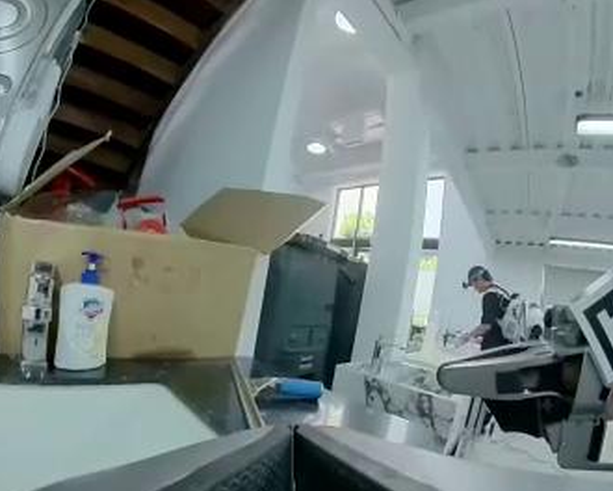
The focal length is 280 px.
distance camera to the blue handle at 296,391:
45.7 cm
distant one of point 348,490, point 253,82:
Point 253,82
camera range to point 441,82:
219.2 cm
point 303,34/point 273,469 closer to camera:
Point 273,469
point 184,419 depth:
32.1 cm
